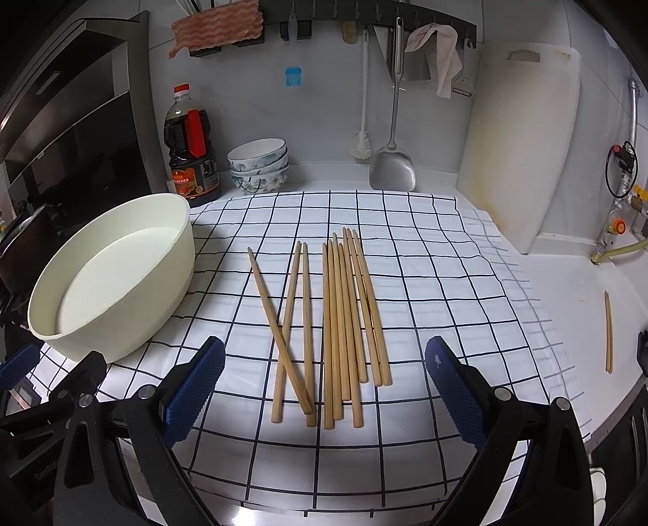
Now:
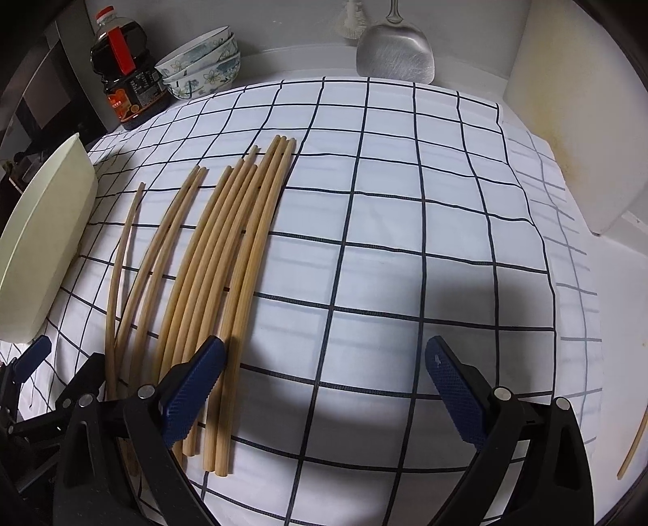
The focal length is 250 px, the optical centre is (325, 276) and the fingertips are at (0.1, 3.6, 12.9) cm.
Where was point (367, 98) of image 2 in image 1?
[384, 204]
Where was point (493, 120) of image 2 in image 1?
[453, 208]
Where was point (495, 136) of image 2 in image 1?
[455, 217]
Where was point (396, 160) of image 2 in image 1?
[410, 239]
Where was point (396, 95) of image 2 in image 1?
[399, 201]
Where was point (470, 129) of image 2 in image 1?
[441, 216]
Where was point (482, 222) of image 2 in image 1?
[459, 261]
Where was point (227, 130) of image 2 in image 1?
[304, 221]
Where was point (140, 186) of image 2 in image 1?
[249, 250]
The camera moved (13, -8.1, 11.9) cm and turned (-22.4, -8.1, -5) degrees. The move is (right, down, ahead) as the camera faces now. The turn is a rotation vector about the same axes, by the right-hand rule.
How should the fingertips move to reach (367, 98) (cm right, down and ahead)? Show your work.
Match in image 1: (384, 204)
Lens distortion: significant, but it mostly cancels in the depth
With the camera's turn undone = (384, 204) rotated by (22.4, 8.1, 5) degrees = (455, 79)
Parallax in x = 455 - 367 = 88 px
Pixels from centre = 455 - 325 = 130 px
Depth = (focal length * move right - pixels from centre * move ahead) / parallax = (250 * 13 - 130 * 11.9) / 88 = (3250 - 1547) / 88 = 1703 / 88 = 19.4 cm
Right of the camera: about 4.1 cm
Down from the camera: about -17.3 cm
Offset = (right, down, depth) - fingertips = (4.1, -17.3, 19.4) - (0.1, 3.6, 12.9) = (4.0, -20.9, 6.5) cm
Would closing now pinch that exact spot? no
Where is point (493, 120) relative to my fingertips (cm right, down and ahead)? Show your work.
Match in image 1: (453, 208)
Lens distortion: too large to triangulate
Depth by eye: about 17.6 cm
Right of the camera: about 17.4 cm
Down from the camera: about -16.1 cm
Offset = (right, down, depth) - fingertips = (17.4, -16.1, 17.6) - (0.1, 3.6, 12.9) = (17.3, -19.7, 4.7) cm
Would closing now pinch that exact spot? no
